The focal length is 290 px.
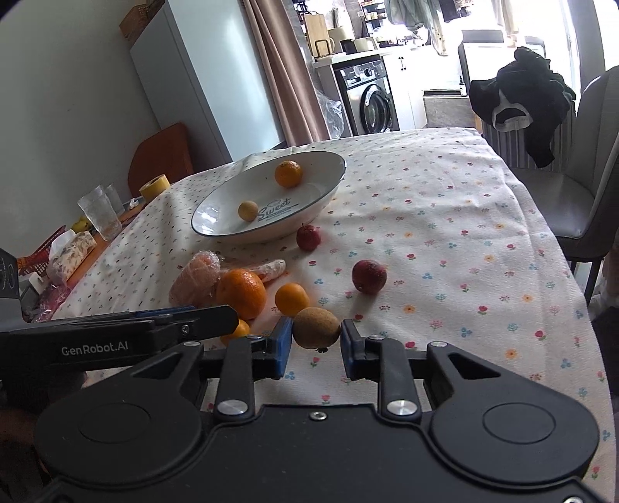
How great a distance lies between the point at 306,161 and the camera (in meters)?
0.399

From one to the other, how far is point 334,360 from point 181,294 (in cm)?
15.7

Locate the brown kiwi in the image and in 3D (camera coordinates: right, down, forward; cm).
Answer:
(316, 327), at (0.0, 3.2, 12.6)

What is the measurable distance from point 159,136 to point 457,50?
2460mm

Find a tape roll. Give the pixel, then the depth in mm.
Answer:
[154, 185], 615 mm

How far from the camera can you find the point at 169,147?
1.128 metres

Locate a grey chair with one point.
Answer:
(580,193)

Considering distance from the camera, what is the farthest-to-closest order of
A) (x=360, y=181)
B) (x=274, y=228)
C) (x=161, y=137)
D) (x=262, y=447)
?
(x=161, y=137) > (x=360, y=181) > (x=274, y=228) > (x=262, y=447)

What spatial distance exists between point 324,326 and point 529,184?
95.2 centimetres

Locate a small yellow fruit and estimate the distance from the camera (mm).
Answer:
(247, 211), 344 mm

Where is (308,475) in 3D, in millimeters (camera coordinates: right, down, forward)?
(-1, 37, 38)

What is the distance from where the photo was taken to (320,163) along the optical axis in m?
0.379

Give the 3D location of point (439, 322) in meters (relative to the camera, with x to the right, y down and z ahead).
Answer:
(0.080, 0.044, 0.174)

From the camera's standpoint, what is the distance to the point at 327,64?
1.382m

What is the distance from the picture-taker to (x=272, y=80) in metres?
1.123

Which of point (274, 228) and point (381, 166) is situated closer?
point (274, 228)

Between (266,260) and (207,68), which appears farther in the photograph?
(207,68)

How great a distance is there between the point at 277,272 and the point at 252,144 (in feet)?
3.506

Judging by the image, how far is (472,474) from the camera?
0.033 meters

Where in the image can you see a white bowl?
(216, 228)

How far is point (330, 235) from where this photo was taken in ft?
0.949

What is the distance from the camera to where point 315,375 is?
6.80 inches
